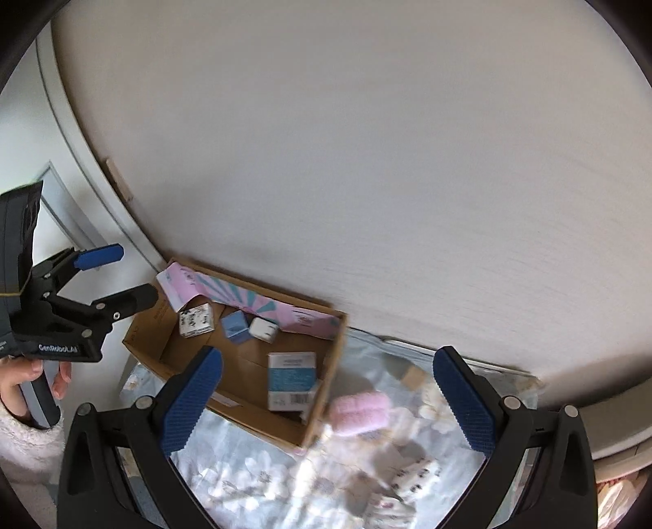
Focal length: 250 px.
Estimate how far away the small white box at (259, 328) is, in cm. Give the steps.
Actual size ≈ 4.5 cm
Opposite edges: (249, 324), (276, 335)
Size in pixels = √((276 − 249)² + (335 − 324)²) = 29 px
Depth = focal length × actual size / size in pixels = 250 × 4.5 / 29 = 38.8 cm
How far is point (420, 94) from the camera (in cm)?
9.9
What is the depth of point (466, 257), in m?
0.176
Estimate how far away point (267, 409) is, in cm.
32.2
